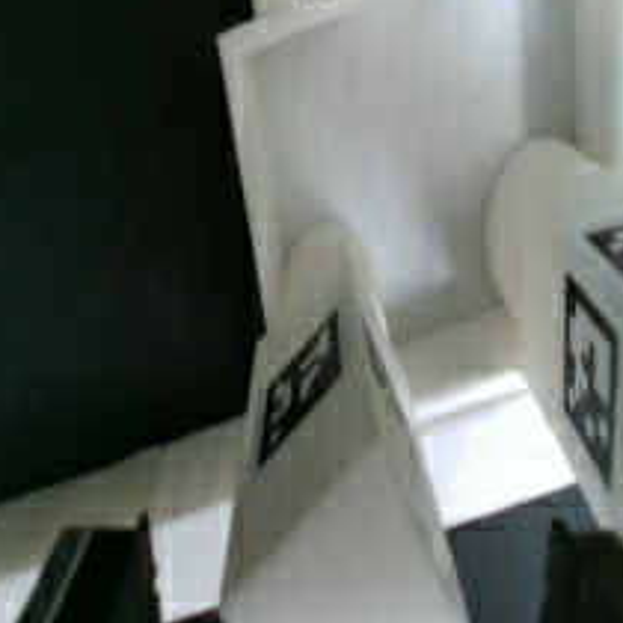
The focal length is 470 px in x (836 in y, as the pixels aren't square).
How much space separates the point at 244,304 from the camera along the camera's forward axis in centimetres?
15.8

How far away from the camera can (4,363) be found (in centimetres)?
16.2

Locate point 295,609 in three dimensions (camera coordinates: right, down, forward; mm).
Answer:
(-3, 26, 73)

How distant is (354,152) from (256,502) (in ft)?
0.268

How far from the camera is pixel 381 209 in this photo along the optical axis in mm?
150

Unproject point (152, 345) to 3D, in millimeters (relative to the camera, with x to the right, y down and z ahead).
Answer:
(-54, 7, 161)

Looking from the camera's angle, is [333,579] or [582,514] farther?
[582,514]

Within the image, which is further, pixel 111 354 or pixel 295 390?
pixel 111 354

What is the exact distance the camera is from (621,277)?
0.295 ft

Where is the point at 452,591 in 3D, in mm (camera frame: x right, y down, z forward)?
(23, 25, 75)

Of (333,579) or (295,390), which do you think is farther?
(295,390)

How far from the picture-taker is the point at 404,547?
0.071m

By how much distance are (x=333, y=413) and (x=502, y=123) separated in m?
0.094

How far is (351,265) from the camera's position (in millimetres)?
122

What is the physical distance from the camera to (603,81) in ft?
0.437

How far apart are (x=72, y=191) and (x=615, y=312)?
14.8 cm

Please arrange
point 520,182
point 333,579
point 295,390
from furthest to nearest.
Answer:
point 520,182, point 295,390, point 333,579

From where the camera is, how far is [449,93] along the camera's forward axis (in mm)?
143

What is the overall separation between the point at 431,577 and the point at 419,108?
3.67 inches

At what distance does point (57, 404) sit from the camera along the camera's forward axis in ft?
0.543

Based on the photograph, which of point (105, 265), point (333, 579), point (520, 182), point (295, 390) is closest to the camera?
point (333, 579)

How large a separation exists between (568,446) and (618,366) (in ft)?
0.086

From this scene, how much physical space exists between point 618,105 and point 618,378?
0.064m
